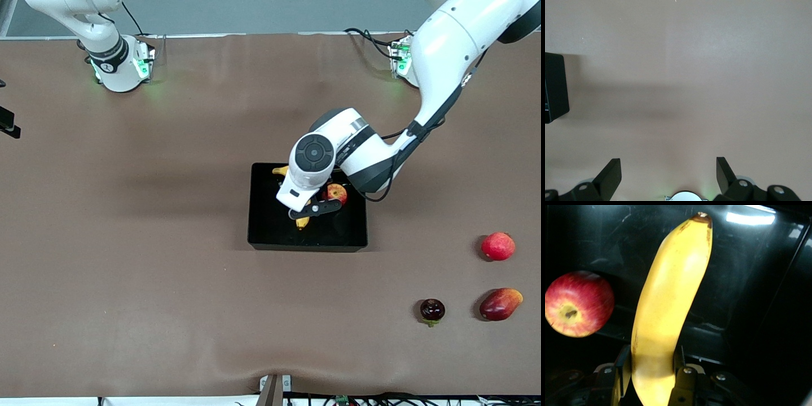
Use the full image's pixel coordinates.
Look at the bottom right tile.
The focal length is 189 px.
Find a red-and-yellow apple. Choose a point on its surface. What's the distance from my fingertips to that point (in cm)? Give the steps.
Where the fingertips would meet: pixel (652, 362), depth ≈ 16.4 cm
Red-and-yellow apple: pixel (578, 303), depth ≈ 18.7 cm
Ahead = object depth − fingertip depth = 18.7 − 16.4 = 2.3 cm
Right of the fingertips ≈ -7.5 cm
Down from the fingertips ≈ -5.0 cm
Distance = √(ahead² + right² + down²) = √(2.3² + (-7.5)² + (-5.0)²) = 9.3 cm
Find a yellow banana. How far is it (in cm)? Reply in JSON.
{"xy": [667, 318], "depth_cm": 12.7}
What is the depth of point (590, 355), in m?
0.240
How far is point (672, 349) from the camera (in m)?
0.139
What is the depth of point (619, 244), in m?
0.230
